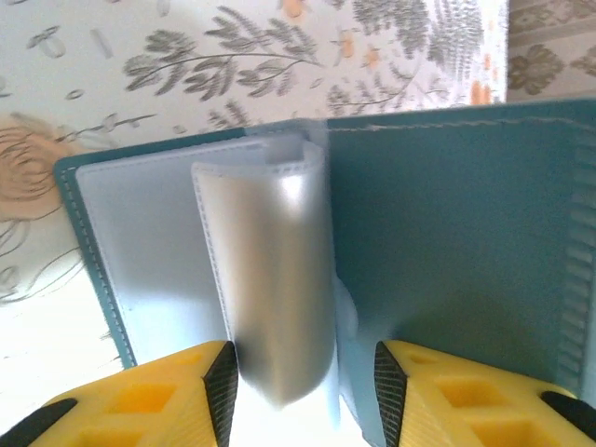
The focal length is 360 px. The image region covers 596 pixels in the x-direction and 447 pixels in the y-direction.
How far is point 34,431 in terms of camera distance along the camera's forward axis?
5.5 centimetres

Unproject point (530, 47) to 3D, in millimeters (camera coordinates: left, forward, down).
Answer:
(-330, 517, -255)

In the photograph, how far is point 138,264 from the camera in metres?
0.117

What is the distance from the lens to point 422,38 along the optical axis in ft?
0.942

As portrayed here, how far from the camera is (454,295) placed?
0.075 metres

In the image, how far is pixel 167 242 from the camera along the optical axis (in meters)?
0.113

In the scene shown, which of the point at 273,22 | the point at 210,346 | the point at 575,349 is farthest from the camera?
the point at 273,22

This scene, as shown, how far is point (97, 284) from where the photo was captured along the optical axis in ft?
0.393

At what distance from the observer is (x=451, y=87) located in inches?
13.50

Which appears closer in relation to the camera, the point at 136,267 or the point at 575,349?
the point at 575,349

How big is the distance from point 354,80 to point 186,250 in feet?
0.528

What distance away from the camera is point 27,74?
0.101m

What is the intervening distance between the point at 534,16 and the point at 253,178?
617 millimetres

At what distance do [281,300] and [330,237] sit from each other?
0.020 m

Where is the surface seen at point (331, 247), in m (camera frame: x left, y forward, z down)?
(-0.008, 0.092, 0.006)

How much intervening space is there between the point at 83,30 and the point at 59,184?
0.158 feet

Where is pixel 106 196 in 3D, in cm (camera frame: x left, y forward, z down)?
(6.1, 11.2, -0.9)

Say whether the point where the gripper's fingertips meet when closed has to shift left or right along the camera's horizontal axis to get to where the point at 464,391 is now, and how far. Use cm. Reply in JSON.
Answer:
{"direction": "right", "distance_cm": 3.0}

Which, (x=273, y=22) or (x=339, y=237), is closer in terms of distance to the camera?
(x=339, y=237)

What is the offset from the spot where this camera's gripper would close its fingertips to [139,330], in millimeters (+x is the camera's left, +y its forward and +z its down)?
(58, 32, 3)

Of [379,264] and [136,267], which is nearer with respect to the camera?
[379,264]

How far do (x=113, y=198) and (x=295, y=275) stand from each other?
2.68 inches

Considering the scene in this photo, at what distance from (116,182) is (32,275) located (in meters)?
0.037

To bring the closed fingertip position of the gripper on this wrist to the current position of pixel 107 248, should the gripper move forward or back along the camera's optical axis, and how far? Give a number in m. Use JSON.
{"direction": "forward", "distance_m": 0.024}

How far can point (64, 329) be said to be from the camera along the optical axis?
0.114 meters

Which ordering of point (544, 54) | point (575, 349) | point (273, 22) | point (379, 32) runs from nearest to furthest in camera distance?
point (575, 349) < point (273, 22) < point (379, 32) < point (544, 54)

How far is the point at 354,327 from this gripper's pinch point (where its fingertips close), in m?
0.016
